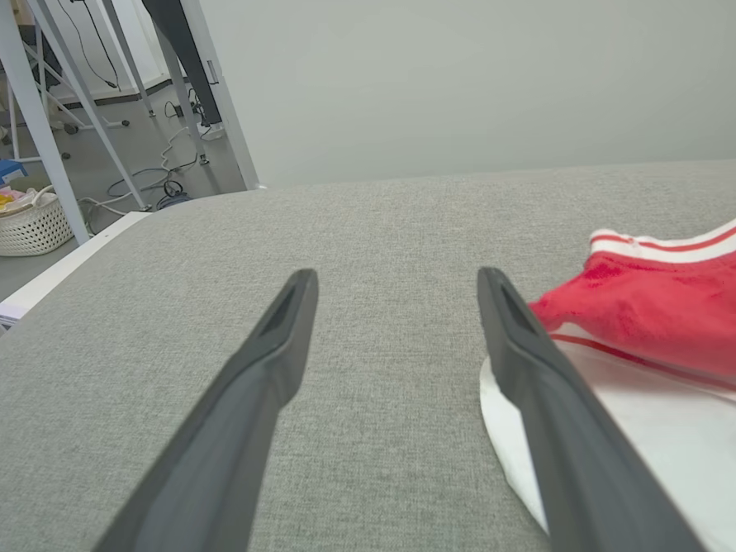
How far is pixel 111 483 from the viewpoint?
7.71 inches

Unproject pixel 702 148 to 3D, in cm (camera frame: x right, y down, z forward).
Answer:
(49.3, -18.8, 55.5)

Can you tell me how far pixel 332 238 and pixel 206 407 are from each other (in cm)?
25.9

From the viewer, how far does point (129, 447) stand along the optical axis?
0.683ft

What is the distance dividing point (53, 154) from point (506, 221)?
1056 millimetres

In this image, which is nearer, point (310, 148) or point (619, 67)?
point (619, 67)

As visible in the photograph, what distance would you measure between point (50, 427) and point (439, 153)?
1.879 feet

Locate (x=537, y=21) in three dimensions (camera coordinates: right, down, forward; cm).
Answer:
(21.8, -32.9, 48.9)

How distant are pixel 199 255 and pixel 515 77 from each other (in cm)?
47.8

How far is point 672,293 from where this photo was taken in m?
0.176

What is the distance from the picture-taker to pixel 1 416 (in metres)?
0.242

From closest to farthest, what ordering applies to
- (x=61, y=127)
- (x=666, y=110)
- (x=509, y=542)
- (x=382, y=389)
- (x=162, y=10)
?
(x=509, y=542), (x=382, y=389), (x=666, y=110), (x=162, y=10), (x=61, y=127)

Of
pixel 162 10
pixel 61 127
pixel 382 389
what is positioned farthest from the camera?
pixel 61 127

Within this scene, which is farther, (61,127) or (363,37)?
(61,127)

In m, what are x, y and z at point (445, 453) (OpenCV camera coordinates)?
(0.034, 0.078, 0.179)

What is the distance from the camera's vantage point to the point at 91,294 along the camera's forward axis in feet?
1.092

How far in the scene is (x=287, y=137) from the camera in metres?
0.659

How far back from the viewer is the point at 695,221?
26.7 cm

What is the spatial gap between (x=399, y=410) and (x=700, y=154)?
650 mm

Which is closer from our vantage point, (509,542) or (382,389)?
(509,542)

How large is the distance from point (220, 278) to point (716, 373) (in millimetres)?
301

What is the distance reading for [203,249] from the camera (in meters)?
0.350

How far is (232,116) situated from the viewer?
2.132ft
